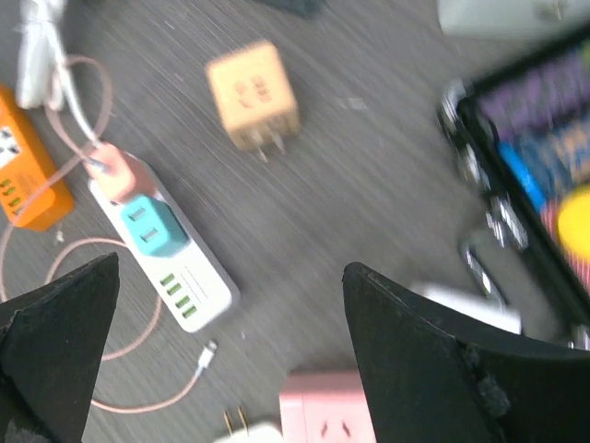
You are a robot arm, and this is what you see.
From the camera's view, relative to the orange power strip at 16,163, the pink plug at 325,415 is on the right.
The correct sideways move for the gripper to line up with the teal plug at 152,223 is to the left.
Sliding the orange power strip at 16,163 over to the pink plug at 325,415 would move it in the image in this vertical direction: down.
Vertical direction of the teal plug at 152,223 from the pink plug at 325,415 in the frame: up
